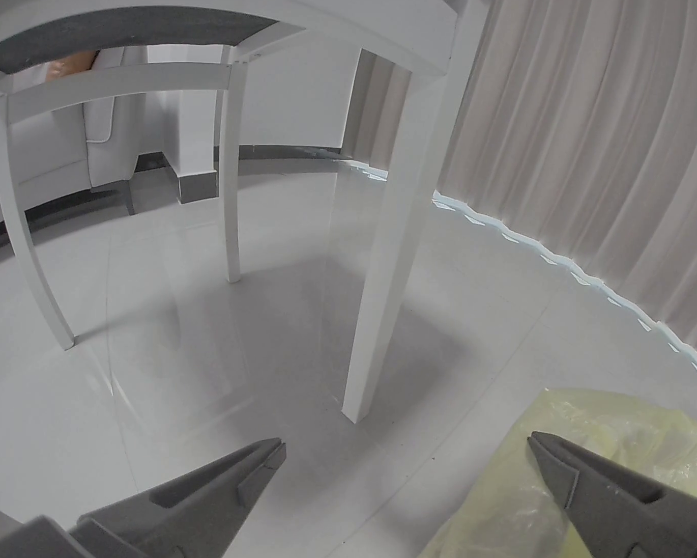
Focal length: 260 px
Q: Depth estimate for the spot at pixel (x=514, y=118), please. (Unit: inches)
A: Approx. 40in.
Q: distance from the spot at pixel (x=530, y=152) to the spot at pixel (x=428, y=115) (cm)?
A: Approx. 131cm.
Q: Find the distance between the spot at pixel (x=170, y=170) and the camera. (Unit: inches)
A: Approx. 45in.
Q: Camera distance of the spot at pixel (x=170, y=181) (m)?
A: Approx. 1.08m.
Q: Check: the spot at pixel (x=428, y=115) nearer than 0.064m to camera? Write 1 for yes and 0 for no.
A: 0
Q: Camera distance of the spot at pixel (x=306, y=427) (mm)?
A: Approx. 296mm.
